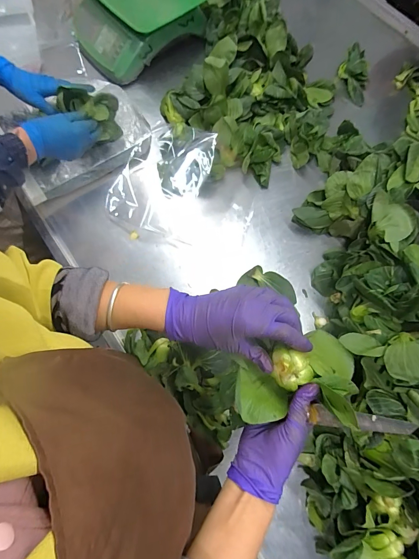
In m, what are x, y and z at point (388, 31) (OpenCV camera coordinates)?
(0.518, -0.719, 0.899)

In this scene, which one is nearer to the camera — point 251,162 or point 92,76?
point 251,162

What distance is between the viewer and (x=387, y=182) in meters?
0.524

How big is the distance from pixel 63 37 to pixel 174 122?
369mm

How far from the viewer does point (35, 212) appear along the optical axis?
0.634 metres

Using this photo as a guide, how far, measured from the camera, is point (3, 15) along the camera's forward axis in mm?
798

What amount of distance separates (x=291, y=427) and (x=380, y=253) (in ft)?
1.097

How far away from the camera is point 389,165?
530 millimetres

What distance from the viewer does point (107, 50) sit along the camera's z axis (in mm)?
735

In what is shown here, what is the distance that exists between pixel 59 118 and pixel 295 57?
21.57 inches

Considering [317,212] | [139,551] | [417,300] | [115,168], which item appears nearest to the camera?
[139,551]

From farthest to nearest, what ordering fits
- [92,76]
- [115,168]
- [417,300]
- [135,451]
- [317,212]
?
[92,76] > [115,168] > [317,212] > [417,300] > [135,451]

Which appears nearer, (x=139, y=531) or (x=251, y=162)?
(x=139, y=531)

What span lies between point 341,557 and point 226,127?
2.382 feet

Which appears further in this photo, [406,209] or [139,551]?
[406,209]

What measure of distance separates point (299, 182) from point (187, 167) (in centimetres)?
25.9

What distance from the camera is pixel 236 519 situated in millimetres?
333

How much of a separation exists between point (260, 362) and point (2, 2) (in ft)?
3.535

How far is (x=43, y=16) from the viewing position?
811 mm

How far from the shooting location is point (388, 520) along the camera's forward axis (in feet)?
1.263

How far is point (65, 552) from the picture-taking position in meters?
0.151

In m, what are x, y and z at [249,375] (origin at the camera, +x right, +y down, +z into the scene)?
(0.052, 0.125, 0.404)

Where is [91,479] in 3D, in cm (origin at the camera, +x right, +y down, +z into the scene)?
(-7.1, 12.0, 18.6)
